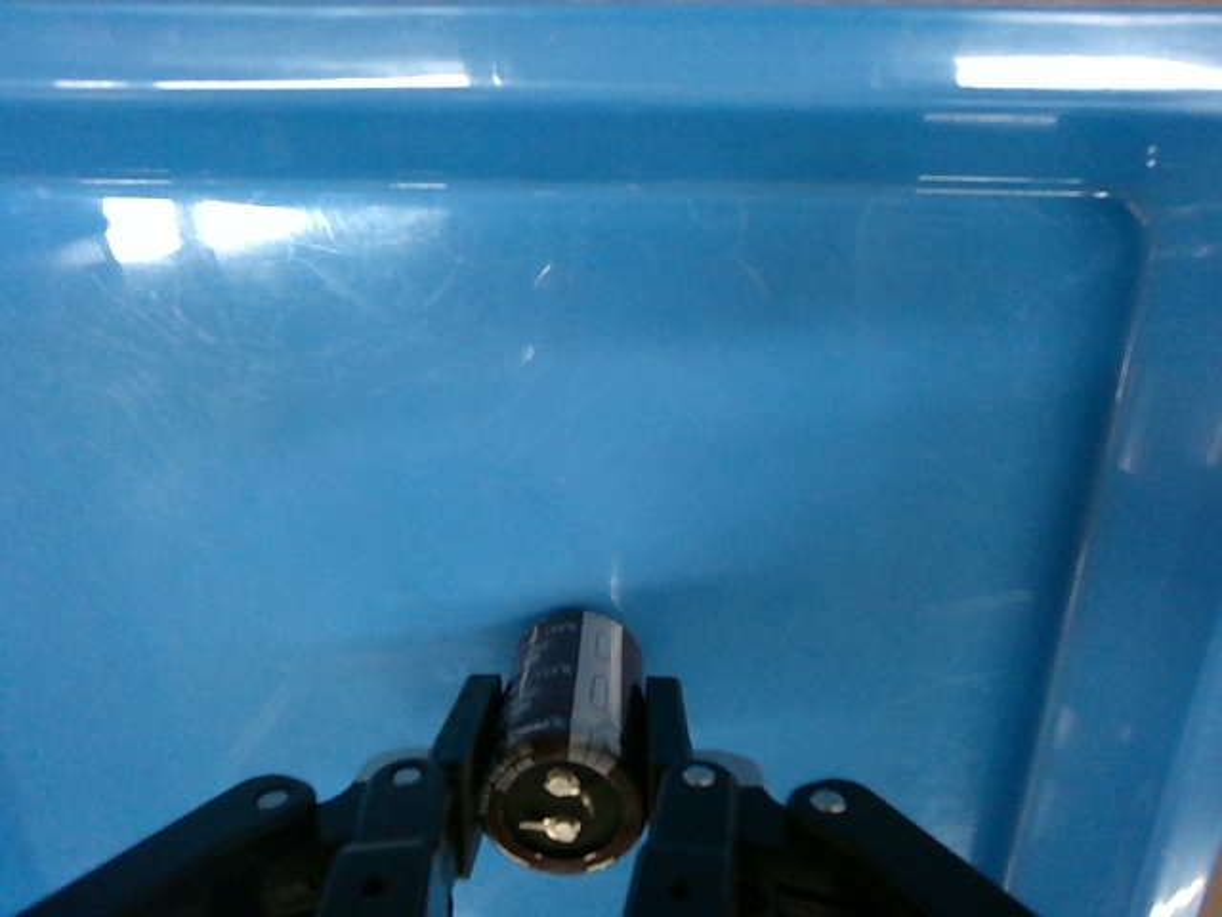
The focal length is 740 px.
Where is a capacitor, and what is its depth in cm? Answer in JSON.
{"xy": [562, 755], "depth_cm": 12.3}
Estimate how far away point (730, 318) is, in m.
0.15
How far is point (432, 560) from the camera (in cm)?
16.6
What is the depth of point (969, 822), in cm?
19.0
